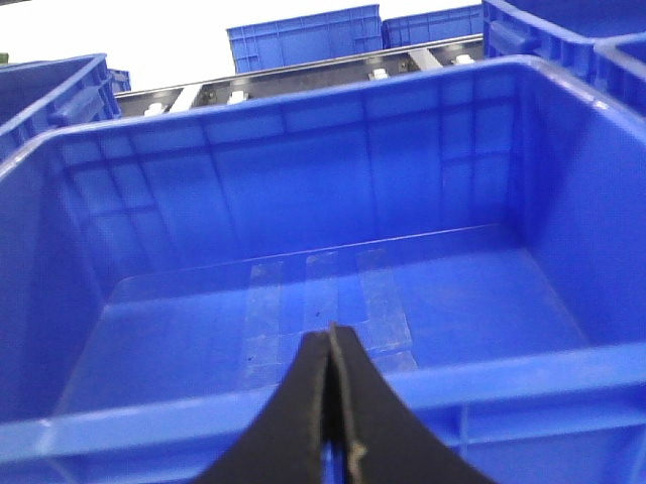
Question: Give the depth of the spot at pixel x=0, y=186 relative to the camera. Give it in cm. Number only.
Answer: 34.8

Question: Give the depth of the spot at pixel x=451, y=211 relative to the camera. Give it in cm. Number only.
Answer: 46.4

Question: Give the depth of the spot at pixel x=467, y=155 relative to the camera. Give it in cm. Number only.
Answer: 43.4

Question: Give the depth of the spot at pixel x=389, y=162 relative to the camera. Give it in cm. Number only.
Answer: 43.5

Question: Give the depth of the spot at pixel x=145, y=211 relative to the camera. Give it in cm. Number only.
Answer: 45.4

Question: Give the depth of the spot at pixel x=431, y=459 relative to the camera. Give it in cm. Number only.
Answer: 6.6

